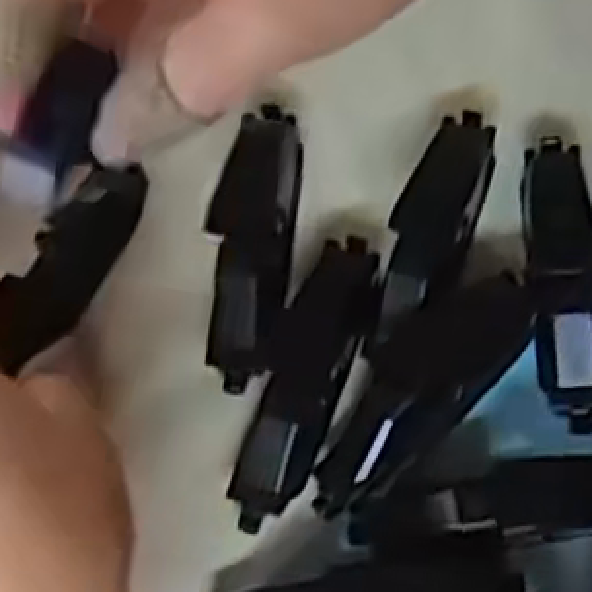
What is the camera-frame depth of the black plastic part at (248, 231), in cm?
32.8
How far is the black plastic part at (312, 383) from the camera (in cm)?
32.0
